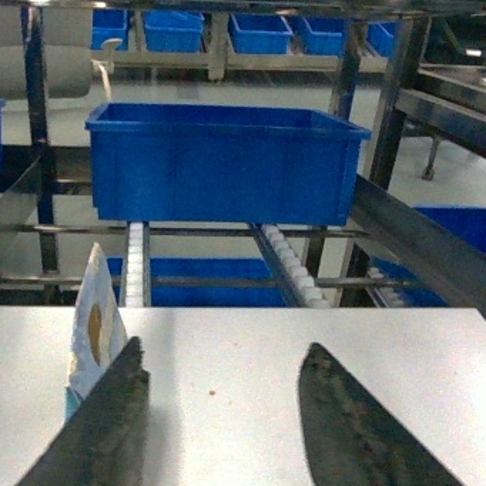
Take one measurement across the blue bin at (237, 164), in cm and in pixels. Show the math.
Physical span ≈ 43.2 cm
Edges: (92, 161), (356, 167)
Span in pixels = √((356 - 92)² + (167 - 161)²) = 264 px
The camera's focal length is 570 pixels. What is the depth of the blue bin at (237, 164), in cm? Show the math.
Depth = focal length · physical span / span in pixels = 570 · 43.2 / 264 = 93.3 cm
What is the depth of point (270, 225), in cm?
97.3
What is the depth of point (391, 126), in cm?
112.4
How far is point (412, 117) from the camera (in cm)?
108.0
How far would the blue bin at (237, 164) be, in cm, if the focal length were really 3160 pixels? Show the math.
Depth = focal length · physical span / span in pixels = 3160 · 43.2 / 264 = 517.1 cm
